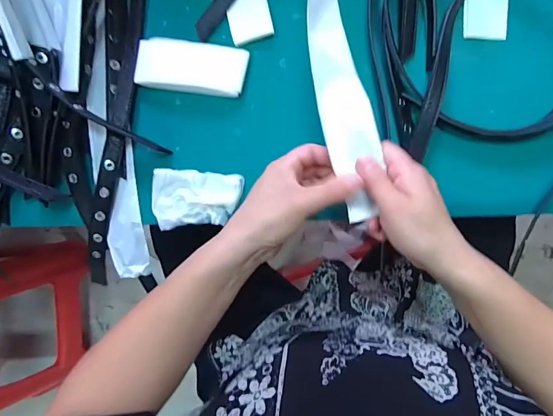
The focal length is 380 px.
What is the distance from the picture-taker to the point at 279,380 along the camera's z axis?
0.265 meters

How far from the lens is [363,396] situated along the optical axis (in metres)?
0.246

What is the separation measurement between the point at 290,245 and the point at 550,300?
79.0 centimetres

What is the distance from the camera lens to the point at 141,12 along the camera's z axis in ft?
1.470

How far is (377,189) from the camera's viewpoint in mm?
300

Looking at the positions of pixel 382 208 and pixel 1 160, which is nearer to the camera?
pixel 382 208

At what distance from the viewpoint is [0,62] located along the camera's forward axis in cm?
43.9

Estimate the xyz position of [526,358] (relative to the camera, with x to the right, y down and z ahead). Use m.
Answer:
(0.204, 0.123, 0.297)

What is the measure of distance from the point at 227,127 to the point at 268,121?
4.7cm

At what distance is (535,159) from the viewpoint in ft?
1.280

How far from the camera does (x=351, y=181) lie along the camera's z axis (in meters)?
0.290

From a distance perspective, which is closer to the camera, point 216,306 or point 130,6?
point 216,306

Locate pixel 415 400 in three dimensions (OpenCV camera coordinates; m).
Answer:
(0.088, 0.121, 0.237)

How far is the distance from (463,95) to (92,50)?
418mm

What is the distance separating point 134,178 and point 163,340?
199 mm

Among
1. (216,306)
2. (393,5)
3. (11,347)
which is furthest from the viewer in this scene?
(11,347)

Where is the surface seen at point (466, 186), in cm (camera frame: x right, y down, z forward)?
(21.3, -2.4, 40.9)

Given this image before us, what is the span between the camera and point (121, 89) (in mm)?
440

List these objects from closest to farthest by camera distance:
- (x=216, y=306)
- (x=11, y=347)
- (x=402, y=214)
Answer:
(x=402, y=214) → (x=216, y=306) → (x=11, y=347)

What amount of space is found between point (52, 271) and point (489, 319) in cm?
113.3

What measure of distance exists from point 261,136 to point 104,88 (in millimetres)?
181

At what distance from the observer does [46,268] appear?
109.7 cm

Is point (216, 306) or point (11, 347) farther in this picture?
point (11, 347)
